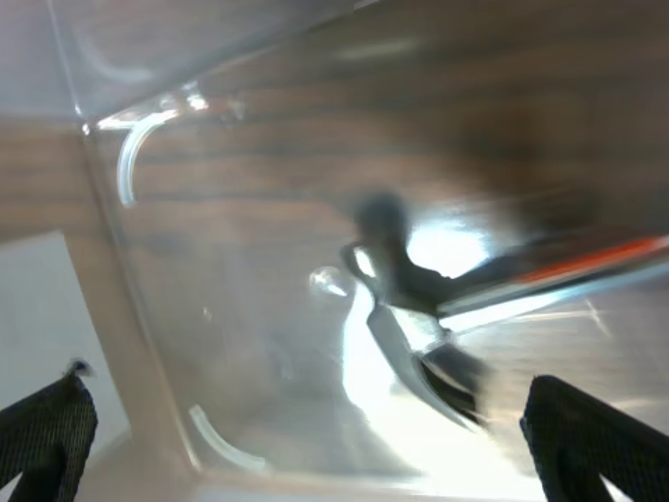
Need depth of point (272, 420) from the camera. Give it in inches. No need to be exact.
roughly 7 inches
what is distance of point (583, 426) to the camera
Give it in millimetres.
roughly 77 millimetres
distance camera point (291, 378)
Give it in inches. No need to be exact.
roughly 7 inches
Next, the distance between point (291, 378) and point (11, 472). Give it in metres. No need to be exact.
roughly 0.11 metres
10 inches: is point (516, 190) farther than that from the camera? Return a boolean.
false
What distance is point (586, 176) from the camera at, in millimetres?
roughly 122 millimetres
